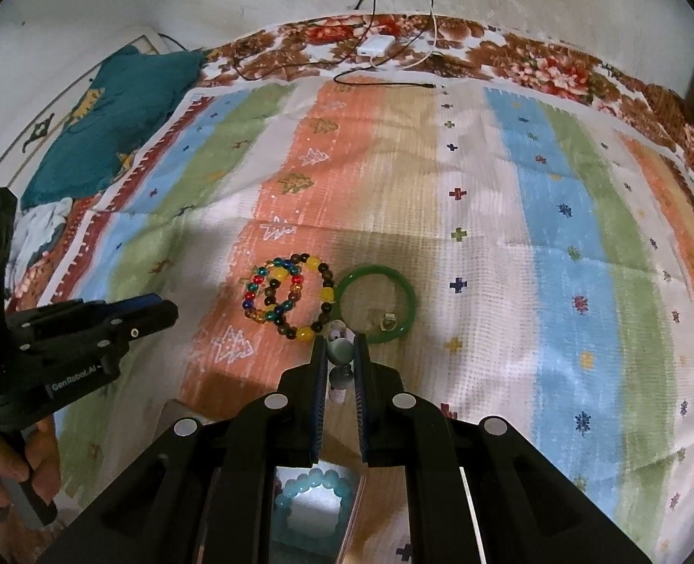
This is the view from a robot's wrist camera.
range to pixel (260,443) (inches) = 2.5
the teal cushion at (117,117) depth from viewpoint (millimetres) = 447
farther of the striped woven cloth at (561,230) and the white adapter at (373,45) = white adapter
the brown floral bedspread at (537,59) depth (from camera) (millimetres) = 467
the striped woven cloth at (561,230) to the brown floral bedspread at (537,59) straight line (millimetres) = 606
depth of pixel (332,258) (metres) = 0.287
